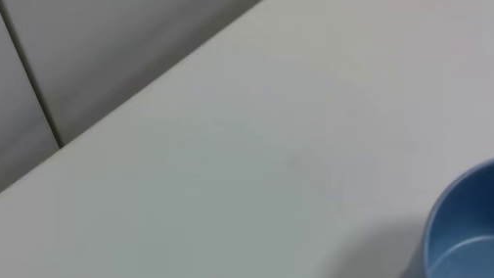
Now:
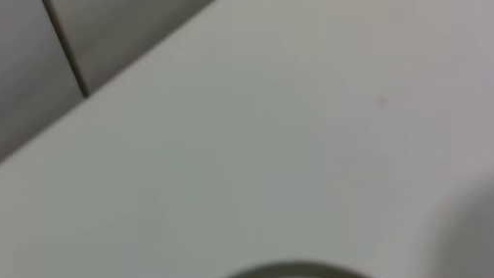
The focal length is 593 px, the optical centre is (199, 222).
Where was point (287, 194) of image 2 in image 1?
[220, 238]
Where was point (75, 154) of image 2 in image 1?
[51, 198]
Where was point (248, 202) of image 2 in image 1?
[189, 243]
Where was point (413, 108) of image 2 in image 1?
[321, 172]
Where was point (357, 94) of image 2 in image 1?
[279, 158]
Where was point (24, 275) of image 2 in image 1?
out of view
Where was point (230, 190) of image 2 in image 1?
[175, 233]
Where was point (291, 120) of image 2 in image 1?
[227, 178]
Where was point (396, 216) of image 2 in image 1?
[302, 259]
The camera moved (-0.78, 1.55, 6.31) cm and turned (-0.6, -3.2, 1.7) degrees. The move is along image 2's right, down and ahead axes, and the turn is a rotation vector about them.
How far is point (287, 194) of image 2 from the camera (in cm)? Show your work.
Same point in image 1: (220, 238)
Lens distortion: small
Corrected for the turn = (220, 238) rotated by (0.6, 3.2, -1.7) degrees = (254, 231)
Disparity in y = 231 - 194 = 37 px
Pixels from centre = 231 - 222 = 9 px
Depth = (focal length * move down - pixels from centre * move ahead) / disparity = (593 * 1.55 - 9 * 6.31) / 37 = (919.15 - 56.79) / 37 = 862.36 / 37 = 23.3 cm
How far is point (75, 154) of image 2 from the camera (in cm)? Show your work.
Same point in image 1: (51, 198)
Lens distortion: small
Corrected for the turn = (51, 198) rotated by (0.6, 3.2, -1.7) degrees = (85, 196)
Disparity in y = 196 - 154 = 42 px
Pixels from centre = 196 - 222 = -26 px
Depth = (focal length * move down - pixels from centre * move ahead) / disparity = (593 * 1.55 - (-26) * 6.31) / 42 = (919.15 - (-164.06)) / 42 = 1083.21 / 42 = 25.8 cm
